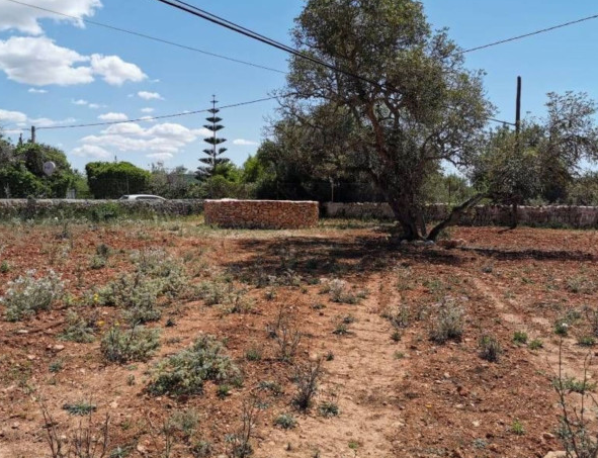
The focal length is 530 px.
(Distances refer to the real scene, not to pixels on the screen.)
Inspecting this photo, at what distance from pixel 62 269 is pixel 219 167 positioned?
34.9 metres

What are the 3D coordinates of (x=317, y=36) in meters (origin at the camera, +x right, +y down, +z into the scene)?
(0.45, -4.80, 13.12)

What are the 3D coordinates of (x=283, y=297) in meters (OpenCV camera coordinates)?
(-0.22, 1.01, 7.72)

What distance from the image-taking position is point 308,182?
24.3 meters

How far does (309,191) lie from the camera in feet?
80.6

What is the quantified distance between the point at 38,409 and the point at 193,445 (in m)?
1.38

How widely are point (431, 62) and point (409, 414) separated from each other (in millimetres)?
10738

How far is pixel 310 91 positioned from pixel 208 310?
8684mm

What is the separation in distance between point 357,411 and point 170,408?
4.68 feet

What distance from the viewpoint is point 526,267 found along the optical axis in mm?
11271

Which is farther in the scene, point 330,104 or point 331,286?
point 330,104

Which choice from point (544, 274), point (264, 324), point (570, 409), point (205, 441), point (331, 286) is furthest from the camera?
point (544, 274)

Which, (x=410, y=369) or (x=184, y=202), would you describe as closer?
(x=410, y=369)

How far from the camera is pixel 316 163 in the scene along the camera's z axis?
640 inches

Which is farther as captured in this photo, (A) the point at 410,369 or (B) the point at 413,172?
(B) the point at 413,172

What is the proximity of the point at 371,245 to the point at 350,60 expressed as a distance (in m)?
5.13

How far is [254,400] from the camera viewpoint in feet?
13.1

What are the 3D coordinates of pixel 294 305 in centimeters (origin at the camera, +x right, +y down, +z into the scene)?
(-6, 106, 725)

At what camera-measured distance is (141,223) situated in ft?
53.7

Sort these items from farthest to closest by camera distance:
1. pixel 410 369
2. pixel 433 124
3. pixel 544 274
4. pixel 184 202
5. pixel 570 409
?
pixel 184 202 → pixel 433 124 → pixel 544 274 → pixel 410 369 → pixel 570 409

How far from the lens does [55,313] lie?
20.3 ft

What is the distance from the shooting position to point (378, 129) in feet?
45.6

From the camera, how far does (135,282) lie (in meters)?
7.56
